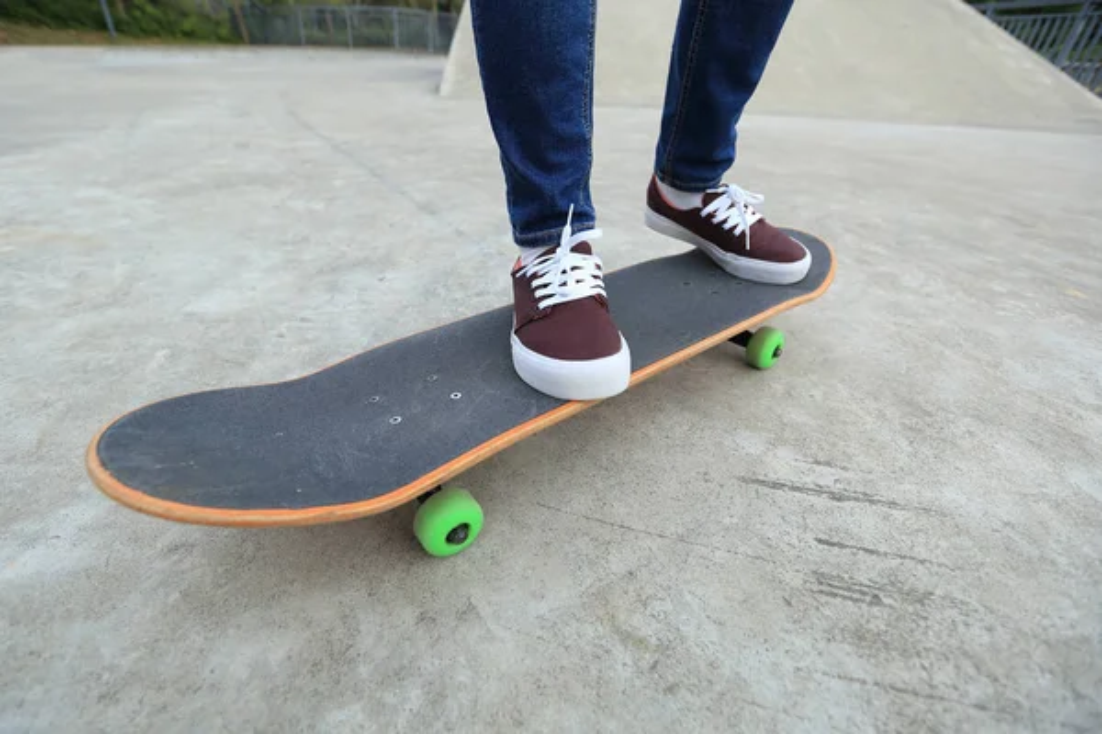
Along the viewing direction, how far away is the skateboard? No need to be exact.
56 centimetres.
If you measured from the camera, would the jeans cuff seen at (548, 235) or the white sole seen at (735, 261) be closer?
The jeans cuff.
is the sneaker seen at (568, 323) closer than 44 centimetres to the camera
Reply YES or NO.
NO.
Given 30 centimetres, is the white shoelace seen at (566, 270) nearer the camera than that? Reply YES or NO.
NO.
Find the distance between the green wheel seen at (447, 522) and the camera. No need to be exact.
51 centimetres.
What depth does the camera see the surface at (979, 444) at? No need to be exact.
64 centimetres.
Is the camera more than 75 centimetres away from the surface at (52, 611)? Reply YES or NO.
NO.
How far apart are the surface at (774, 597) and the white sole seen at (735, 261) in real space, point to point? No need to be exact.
44 centimetres.
